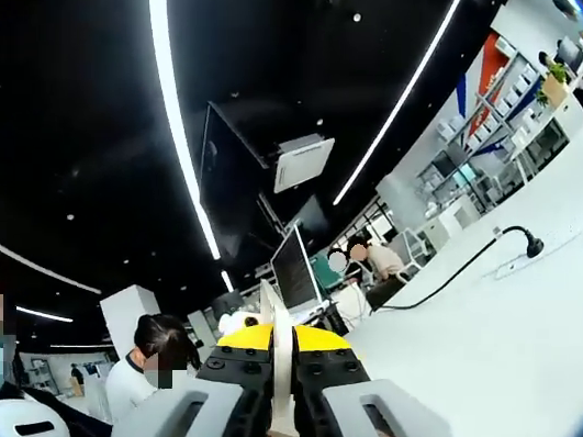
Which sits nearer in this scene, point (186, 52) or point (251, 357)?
point (251, 357)

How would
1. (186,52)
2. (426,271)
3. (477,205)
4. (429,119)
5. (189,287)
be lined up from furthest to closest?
(189,287), (429,119), (477,205), (186,52), (426,271)

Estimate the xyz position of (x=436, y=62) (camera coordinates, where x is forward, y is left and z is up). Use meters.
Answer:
(3.027, -2.814, 3.004)

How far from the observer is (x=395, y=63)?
2764 millimetres

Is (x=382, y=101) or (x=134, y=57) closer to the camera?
(x=134, y=57)

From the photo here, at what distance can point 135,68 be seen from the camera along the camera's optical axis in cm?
143.3

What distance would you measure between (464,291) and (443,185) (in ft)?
17.428

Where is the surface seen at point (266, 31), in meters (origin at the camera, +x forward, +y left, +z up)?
(1.811, 0.244, 1.946)

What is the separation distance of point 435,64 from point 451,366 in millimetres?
5024

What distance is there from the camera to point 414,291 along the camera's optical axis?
1.519ft

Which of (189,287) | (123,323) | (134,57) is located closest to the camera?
(134,57)

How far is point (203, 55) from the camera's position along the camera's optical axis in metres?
1.774

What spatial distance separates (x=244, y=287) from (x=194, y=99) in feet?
14.935

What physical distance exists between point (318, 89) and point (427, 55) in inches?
79.27

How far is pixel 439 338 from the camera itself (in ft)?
0.657

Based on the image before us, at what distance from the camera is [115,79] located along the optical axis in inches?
54.62

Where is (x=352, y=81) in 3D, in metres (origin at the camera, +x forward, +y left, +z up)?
(2.885, -0.914, 2.003)

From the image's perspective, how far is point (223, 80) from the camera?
2.147 metres

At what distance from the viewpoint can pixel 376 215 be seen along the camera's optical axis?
5967 millimetres

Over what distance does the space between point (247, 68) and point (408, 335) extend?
2.701 meters

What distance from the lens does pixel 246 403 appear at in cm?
5.1

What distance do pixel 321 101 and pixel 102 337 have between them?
716.3 centimetres

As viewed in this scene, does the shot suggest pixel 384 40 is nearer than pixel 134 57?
No
